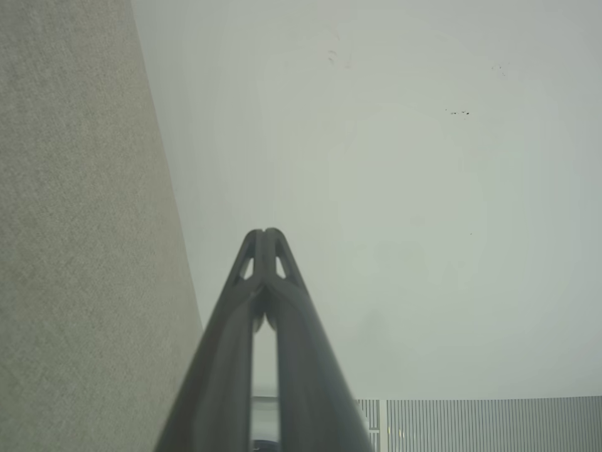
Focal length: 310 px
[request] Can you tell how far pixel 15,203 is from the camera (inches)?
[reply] 5.6
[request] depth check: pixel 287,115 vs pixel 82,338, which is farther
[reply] pixel 287,115
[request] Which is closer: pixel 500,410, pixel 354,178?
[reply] pixel 354,178
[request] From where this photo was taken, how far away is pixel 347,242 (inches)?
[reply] 29.9
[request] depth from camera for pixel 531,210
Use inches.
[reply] 28.3
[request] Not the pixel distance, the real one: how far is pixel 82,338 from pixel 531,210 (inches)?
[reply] 33.8
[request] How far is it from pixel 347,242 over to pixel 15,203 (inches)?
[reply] 26.5
